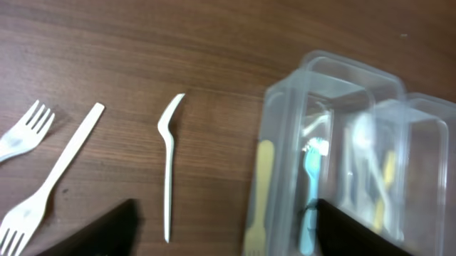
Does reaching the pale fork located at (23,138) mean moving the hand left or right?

Left

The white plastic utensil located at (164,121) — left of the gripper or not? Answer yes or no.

Yes

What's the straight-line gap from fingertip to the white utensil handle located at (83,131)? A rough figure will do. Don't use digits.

Eight inches

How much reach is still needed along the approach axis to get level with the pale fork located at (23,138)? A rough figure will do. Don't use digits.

Five inches

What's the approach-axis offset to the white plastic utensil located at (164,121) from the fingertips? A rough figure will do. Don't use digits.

Seven inches

